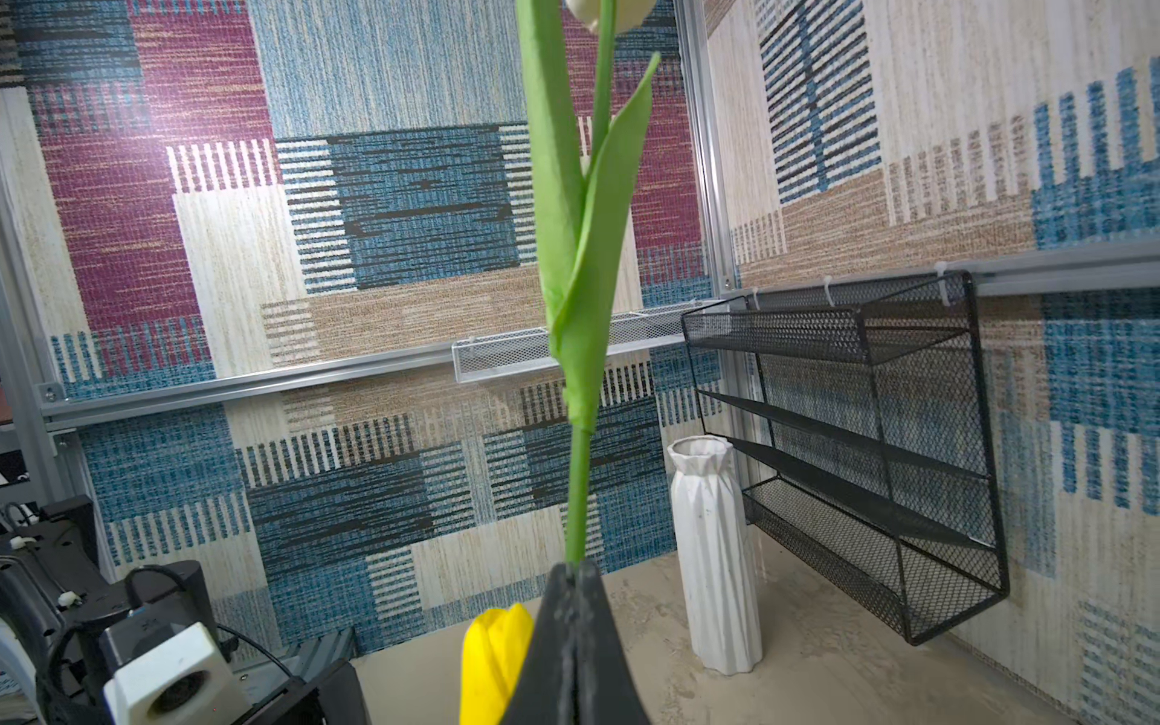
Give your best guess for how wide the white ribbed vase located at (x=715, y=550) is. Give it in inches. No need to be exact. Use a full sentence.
Measured across, the white ribbed vase located at (x=715, y=550) comes to 3 in.
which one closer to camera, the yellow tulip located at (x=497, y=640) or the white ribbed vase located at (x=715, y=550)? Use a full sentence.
In the depth comparison of the yellow tulip located at (x=497, y=640) and the white ribbed vase located at (x=715, y=550), the closer one is the yellow tulip.
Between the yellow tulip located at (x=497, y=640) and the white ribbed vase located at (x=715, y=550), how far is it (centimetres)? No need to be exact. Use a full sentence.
The distance of the white ribbed vase located at (x=715, y=550) from the yellow tulip located at (x=497, y=640) is about 39 cm.
